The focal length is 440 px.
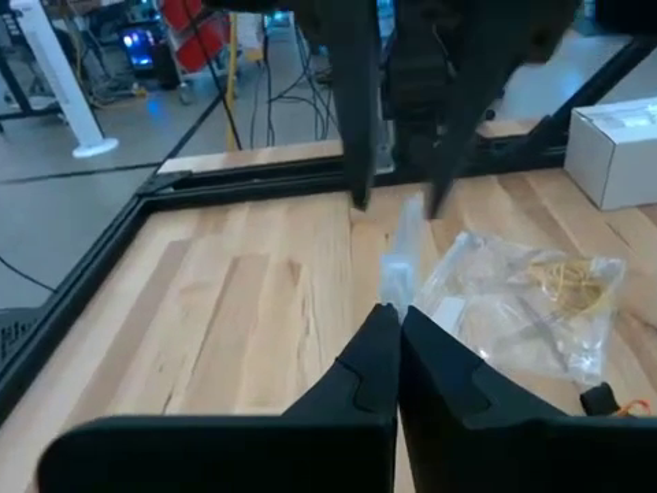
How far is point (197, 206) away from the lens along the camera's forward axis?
60.4 centimetres

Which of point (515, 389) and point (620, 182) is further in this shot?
point (620, 182)

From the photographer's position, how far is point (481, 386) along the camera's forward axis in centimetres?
6.4

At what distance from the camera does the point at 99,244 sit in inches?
20.88

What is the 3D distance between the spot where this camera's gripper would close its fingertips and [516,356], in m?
0.258

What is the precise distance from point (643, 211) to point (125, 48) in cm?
434.9

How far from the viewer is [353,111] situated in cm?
13.2

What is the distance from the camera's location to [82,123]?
10.041ft

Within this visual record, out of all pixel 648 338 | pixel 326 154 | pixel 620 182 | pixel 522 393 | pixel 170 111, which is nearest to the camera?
pixel 522 393

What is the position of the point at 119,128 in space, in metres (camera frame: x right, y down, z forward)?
(-1.579, -0.899, 3.477)

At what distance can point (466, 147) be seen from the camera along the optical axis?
0.424ft

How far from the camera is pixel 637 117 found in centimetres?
45.2

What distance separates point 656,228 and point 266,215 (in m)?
0.429

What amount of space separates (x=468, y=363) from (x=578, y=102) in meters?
0.557

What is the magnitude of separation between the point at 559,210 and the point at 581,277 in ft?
0.379

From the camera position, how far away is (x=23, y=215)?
2433 mm

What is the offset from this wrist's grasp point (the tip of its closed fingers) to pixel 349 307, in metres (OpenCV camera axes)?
(0.002, 0.035, 0.291)

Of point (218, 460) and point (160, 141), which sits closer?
point (218, 460)

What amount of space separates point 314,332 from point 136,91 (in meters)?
4.254

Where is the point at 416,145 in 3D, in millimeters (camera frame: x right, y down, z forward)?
(110, -125, 545)

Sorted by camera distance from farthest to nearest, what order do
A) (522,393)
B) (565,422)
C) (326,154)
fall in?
1. (326,154)
2. (522,393)
3. (565,422)

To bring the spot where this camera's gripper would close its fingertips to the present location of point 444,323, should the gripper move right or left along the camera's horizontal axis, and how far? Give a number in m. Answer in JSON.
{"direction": "right", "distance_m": 0.079}

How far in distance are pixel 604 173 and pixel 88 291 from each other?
550 mm

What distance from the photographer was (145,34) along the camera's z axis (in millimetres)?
3800

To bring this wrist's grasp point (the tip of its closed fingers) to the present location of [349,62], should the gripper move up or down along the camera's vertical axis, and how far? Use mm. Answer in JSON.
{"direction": "up", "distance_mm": 75}

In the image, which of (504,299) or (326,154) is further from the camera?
(326,154)

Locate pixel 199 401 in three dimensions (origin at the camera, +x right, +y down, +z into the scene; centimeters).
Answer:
(-9.7, 11.8, 34.1)
